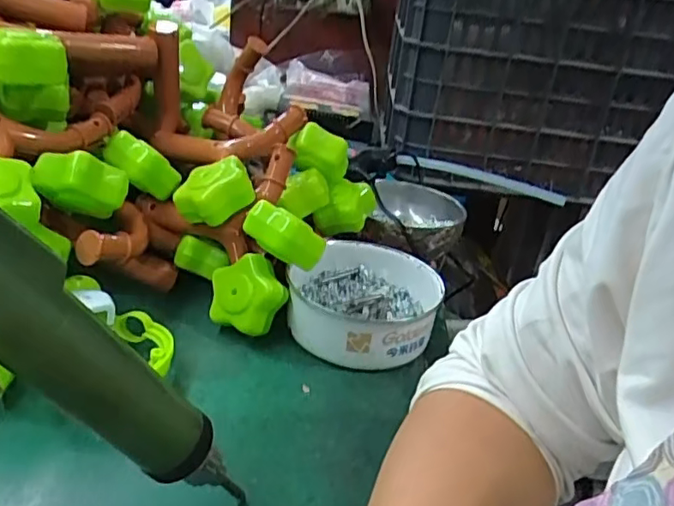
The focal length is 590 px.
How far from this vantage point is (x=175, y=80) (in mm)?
616

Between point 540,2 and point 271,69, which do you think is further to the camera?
point 271,69

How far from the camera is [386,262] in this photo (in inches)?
23.24

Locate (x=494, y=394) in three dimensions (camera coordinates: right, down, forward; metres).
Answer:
(0.087, 0.078, 0.327)

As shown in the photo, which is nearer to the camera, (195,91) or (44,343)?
(44,343)

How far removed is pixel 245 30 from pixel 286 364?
584 mm

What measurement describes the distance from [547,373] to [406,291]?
288mm

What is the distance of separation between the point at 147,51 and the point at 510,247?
86.9cm

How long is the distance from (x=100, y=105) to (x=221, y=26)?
1.232ft

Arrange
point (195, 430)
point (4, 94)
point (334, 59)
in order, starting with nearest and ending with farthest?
point (195, 430), point (4, 94), point (334, 59)

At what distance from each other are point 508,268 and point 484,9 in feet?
2.275

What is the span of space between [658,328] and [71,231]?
0.471 m

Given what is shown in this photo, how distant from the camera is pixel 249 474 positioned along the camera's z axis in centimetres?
38.9

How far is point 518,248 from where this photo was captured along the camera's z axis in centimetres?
120.1

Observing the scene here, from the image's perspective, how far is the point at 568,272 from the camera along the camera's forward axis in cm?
29.4

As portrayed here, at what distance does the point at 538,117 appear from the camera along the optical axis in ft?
2.340

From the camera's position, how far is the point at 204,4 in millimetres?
867

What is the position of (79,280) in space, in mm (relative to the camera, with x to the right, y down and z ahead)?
(-207, 22, 477)

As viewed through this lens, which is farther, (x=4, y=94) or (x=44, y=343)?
(x=4, y=94)

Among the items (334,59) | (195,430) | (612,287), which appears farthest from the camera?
(334,59)

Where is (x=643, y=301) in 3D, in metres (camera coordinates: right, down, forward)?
(0.113, 0.018, 0.218)

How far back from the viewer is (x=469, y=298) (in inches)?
42.45

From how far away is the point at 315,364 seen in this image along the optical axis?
506mm
